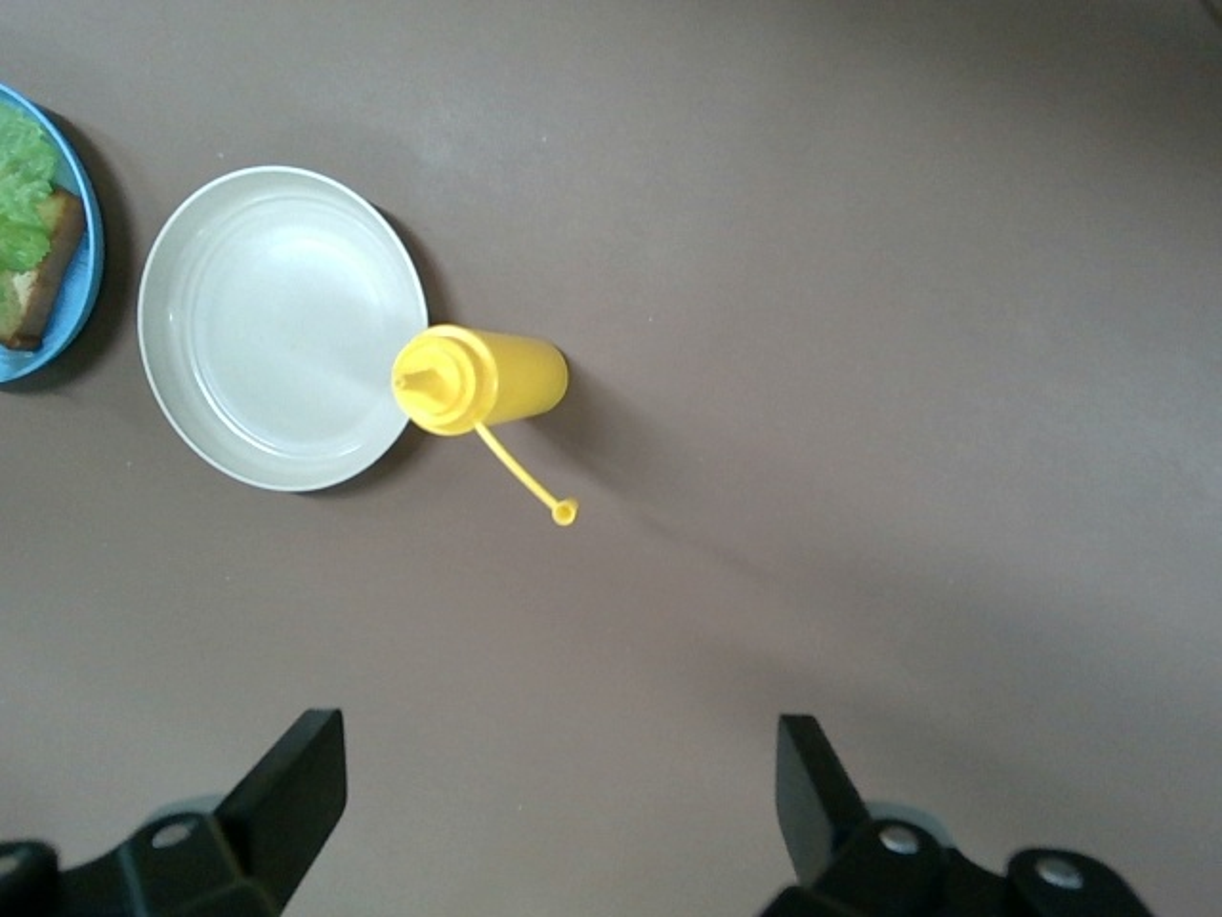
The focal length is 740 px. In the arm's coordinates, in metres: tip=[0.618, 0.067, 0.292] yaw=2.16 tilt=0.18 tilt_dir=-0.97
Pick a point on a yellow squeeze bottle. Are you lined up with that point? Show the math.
Yellow squeeze bottle: at (461, 381)
Where the gripper would land: (678, 502)
Offset right in the picture ≈ -0.076 m
Offset up in the picture ≈ 0.076 m
Picture right, in the arm's axes = (cos(yaw), sin(yaw)) = (cos(2.16), sin(2.16)) = (-0.556, 0.831)
Picture up, in the arm's axes = (-sin(yaw), cos(yaw)) = (-0.831, -0.556)
Move = offset right × picture right + offset up × picture up = -0.076 × (-0.556, 0.831) + 0.076 × (-0.831, -0.556) = (-0.021, -0.105) m
New position = tip + move = (0.618, 0.067) + (-0.021, -0.105) = (0.597, -0.038) m
Distance to move = √((-0.021)² + (-0.105)²) = 0.107 m
Lined up (within 0.02 m)? 0.107 ≥ 0.02, so no
